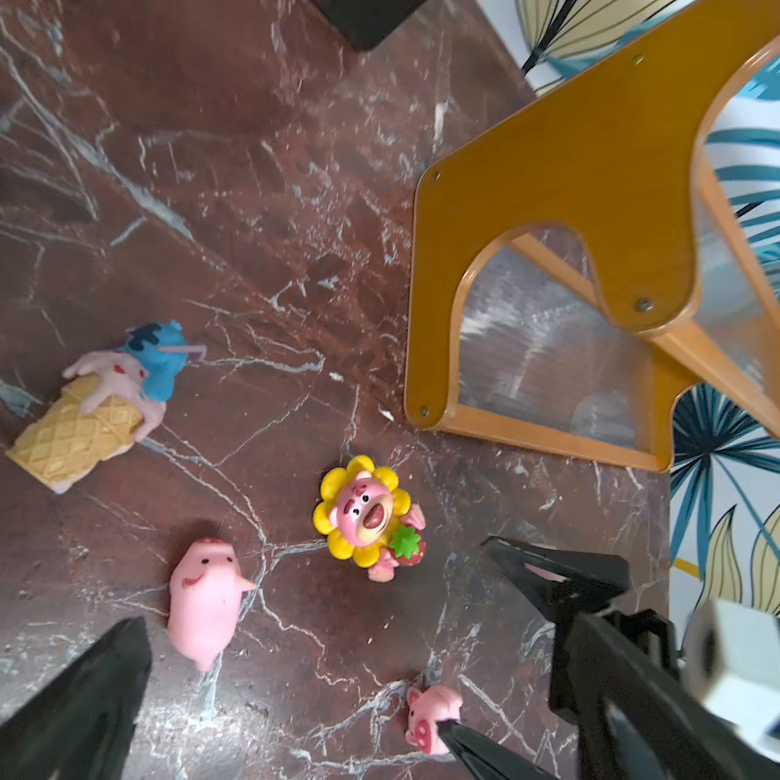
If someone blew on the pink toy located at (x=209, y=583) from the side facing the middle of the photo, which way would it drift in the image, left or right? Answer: left
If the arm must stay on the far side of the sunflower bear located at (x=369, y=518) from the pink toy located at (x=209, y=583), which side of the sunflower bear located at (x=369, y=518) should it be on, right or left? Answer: right
